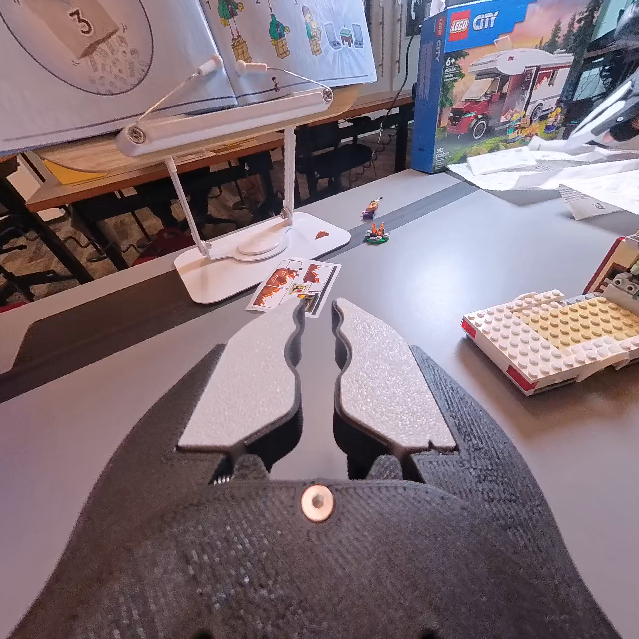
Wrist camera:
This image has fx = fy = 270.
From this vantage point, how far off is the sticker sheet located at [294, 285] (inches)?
Roughly 12.0 inches from the viewpoint.

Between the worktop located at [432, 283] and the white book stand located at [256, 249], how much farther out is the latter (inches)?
It's 3.5 inches farther away.

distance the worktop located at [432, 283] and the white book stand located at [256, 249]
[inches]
It's about 9.0 inches.

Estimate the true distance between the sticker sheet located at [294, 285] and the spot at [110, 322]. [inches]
roughly 8.4 inches

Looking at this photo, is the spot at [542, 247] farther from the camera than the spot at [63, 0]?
yes

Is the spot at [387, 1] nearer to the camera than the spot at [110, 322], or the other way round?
The spot at [110, 322].

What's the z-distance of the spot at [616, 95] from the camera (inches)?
15.9 inches, roughly.

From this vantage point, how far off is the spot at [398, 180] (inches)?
It's roughly 21.2 inches from the lens.

